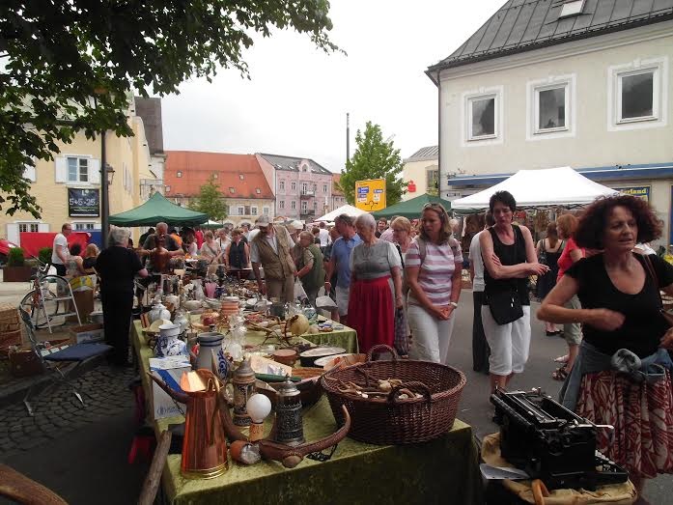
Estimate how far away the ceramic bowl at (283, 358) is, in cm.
289.2
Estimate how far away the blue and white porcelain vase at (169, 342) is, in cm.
292.4
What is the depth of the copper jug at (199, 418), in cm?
173.9
